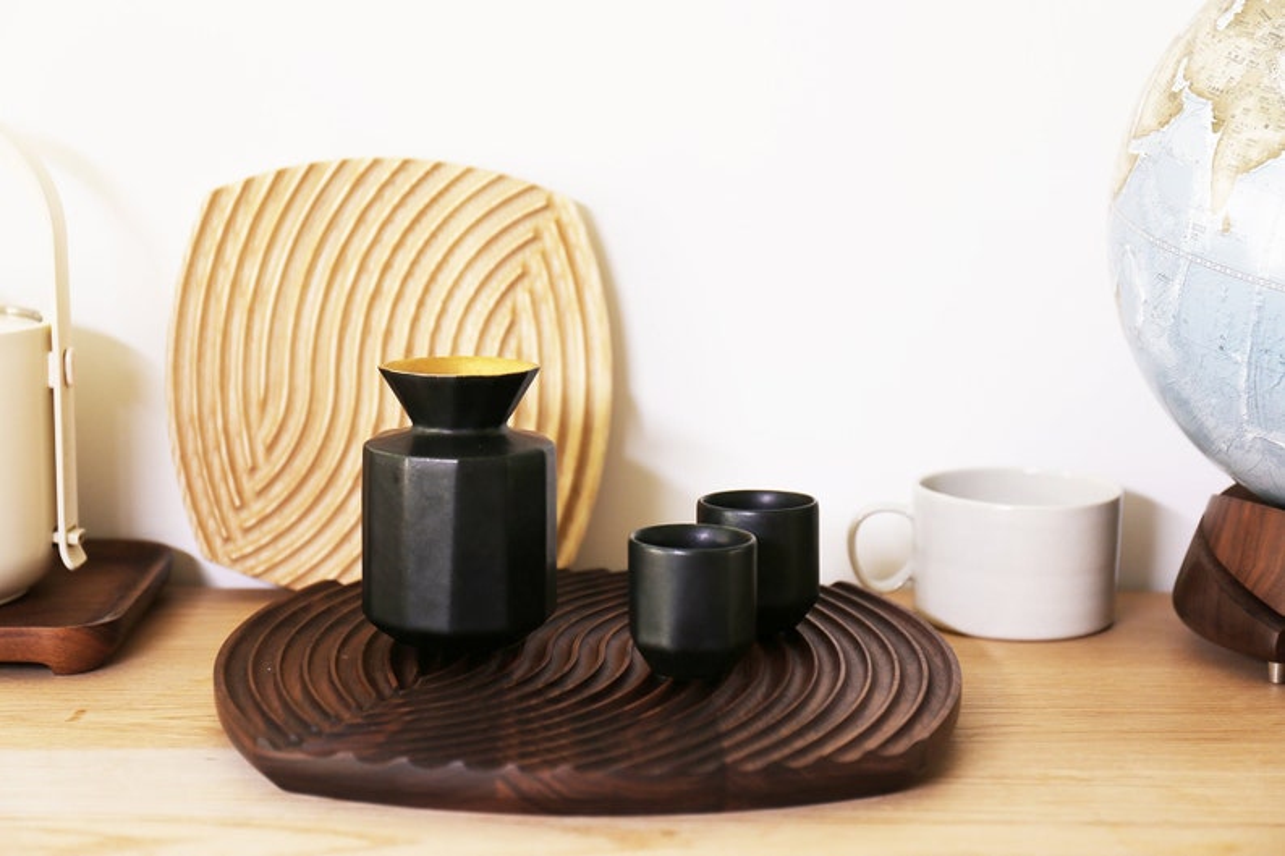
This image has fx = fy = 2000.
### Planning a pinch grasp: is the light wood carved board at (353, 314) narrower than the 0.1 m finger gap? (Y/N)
N

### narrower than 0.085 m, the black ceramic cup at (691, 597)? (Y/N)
Y

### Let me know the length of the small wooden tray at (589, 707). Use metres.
0.302 m

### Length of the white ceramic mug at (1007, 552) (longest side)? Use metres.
0.130 m

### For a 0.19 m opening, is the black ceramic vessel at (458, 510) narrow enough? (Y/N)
Y

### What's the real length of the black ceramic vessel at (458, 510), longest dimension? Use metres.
0.126 m

